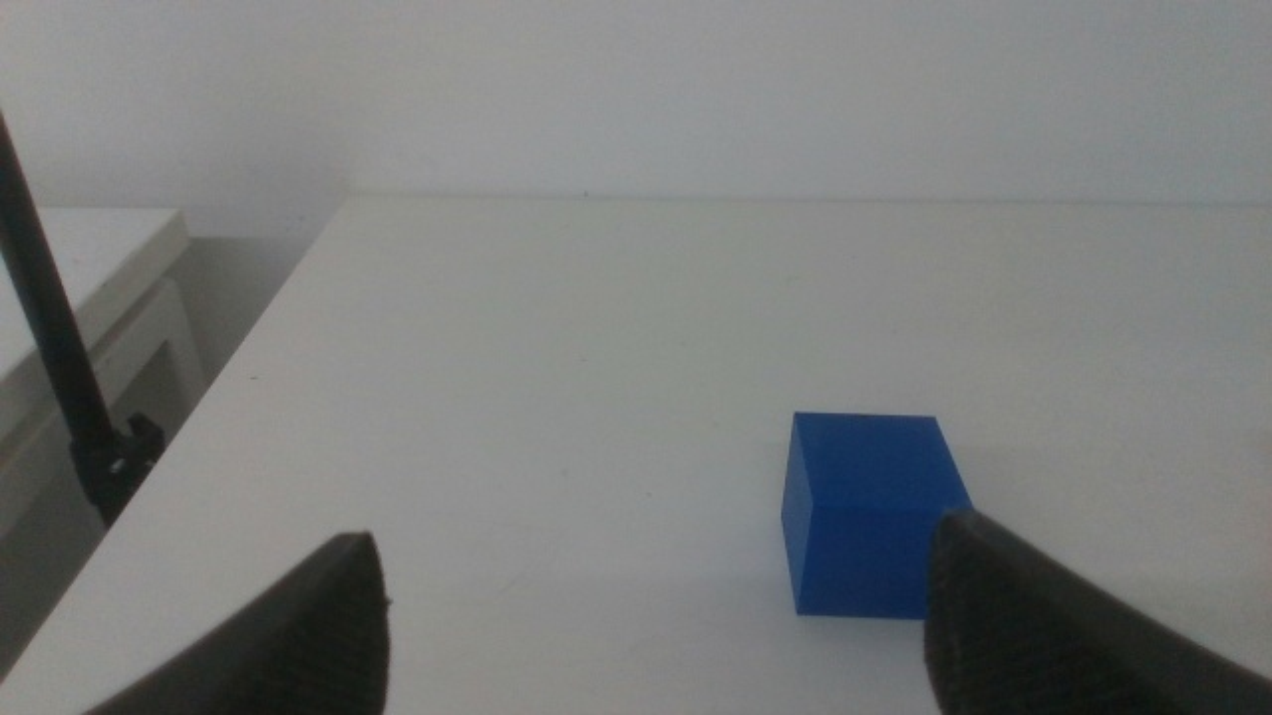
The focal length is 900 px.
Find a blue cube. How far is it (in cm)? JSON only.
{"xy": [873, 511], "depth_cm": 28.2}
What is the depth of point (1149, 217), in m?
0.605
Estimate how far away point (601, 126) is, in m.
0.599
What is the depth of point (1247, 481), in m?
0.371
